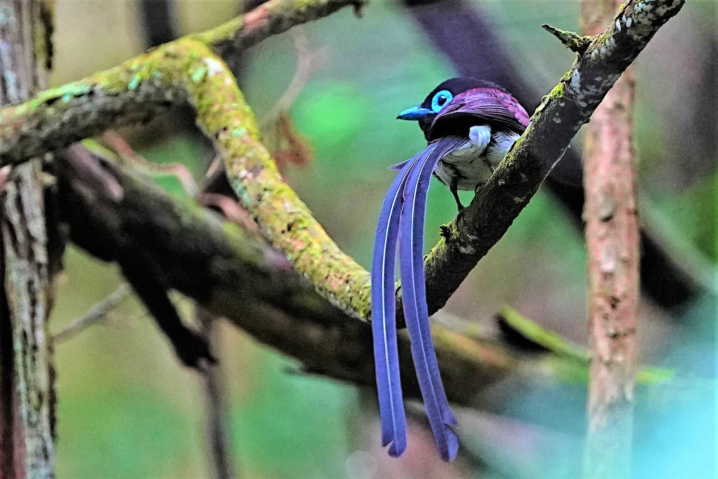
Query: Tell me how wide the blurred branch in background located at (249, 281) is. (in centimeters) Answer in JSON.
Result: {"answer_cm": 8.9}
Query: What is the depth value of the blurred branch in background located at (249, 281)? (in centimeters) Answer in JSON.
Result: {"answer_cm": 102.9}
